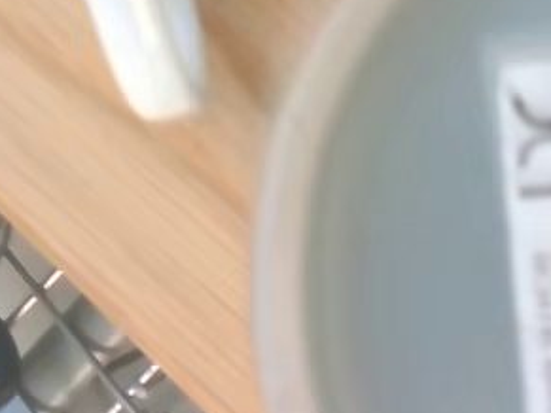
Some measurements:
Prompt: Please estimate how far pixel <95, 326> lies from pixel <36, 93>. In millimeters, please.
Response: ~293 mm

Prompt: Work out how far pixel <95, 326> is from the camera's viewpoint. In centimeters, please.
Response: ~46 cm

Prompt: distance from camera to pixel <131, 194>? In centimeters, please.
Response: ~17 cm

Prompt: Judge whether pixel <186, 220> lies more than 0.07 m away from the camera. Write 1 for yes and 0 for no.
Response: 1

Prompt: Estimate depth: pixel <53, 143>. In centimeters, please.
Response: ~17 cm

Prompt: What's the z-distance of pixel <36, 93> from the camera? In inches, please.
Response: ~7 in

